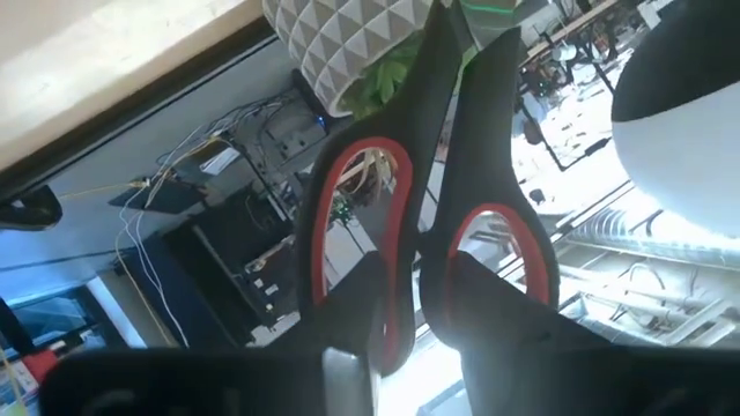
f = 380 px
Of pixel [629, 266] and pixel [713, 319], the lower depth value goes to pixel [713, 319].
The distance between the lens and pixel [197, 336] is 3.6 m.
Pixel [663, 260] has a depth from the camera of 2.9 m.
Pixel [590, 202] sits 3.5 m from the camera.
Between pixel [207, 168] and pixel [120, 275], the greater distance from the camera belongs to pixel [120, 275].
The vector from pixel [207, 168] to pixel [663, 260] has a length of 3.7 m.
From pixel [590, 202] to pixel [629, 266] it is 0.7 m.
